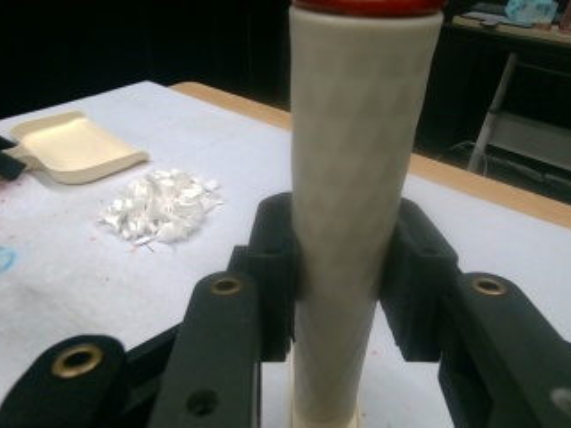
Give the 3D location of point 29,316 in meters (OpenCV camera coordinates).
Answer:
(-0.186, 0.075, 0.289)

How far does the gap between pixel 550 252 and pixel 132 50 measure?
141.7 cm

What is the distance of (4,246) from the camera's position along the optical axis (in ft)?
1.148

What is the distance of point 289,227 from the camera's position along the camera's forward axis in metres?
0.088

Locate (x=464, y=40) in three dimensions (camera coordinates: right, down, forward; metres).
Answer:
(0.486, -0.471, 1.023)

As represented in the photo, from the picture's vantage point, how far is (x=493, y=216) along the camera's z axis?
0.410m

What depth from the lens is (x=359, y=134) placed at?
0.224 feet

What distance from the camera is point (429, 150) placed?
6.028 ft

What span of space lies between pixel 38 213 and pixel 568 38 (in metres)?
1.186

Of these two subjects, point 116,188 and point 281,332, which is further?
point 116,188

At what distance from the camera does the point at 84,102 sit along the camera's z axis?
62.9 centimetres

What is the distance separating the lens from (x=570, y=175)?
5.538ft

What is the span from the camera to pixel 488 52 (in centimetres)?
147.4

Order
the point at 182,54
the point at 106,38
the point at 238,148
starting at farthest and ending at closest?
the point at 182,54 → the point at 106,38 → the point at 238,148

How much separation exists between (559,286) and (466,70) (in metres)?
1.476

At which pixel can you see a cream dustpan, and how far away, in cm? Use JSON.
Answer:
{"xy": [72, 141], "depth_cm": 51.3}

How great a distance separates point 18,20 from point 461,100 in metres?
1.573
